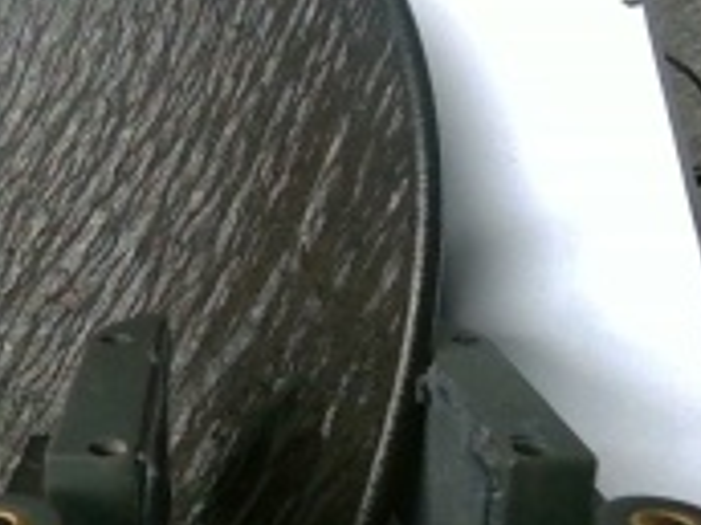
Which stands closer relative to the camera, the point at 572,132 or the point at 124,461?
the point at 124,461

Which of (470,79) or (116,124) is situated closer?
(470,79)

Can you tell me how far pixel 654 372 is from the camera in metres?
0.107

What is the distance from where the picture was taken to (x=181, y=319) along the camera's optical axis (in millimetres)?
116

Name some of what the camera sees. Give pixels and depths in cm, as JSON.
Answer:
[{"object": "plate", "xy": [38, 315], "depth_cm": 14.6}]

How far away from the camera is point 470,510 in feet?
0.246

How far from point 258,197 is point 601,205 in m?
0.043

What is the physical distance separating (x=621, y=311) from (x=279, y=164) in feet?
0.148

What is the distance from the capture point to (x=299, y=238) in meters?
0.105

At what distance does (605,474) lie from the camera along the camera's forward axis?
0.104 meters

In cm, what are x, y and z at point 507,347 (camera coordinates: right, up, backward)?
(1.9, -1.1, -11.6)

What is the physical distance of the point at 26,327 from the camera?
0.482ft

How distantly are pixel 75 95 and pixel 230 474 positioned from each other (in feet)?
0.331

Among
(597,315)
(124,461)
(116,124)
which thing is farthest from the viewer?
(116,124)

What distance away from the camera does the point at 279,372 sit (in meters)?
0.097

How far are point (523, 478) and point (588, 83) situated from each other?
7.3 cm

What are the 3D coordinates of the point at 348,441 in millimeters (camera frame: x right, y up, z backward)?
(0, -18, -87)

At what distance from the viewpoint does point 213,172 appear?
128mm
